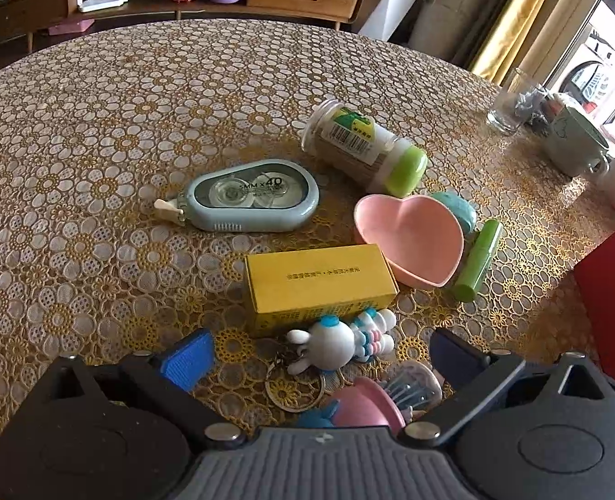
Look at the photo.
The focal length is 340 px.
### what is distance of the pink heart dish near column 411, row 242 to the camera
21.6 cm

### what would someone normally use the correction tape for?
it's for covering up writing mistakes on paper.

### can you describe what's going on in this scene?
a dark gripper is reaching over a table covered with a shiny, flower-patterned cloth. a bunch of small things are grouped on it, including a box, a heart-shaped dish, a correction tape and a clear container lying on its side. a glass and a cup sit off toward the far right.

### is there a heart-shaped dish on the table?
yes, there's a heart-shaped dish among the items on the table.

